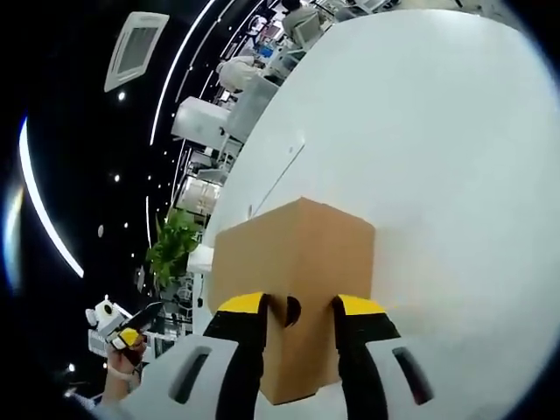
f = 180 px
What distance is pixel <198, 195> from the camera at? (in millimeters)
roughly 4862 millimetres
Which lies at a shorter distance from the camera: pixel <239, 76> or pixel <306, 334>?
pixel <306, 334>
What's farther from the viewpoint: pixel <282, 124> or pixel <282, 261>?
pixel <282, 124>
Tell me how far into the scene pixel <164, 231> sits, measured from the camera. (in millimeters)
roughly 630 millimetres
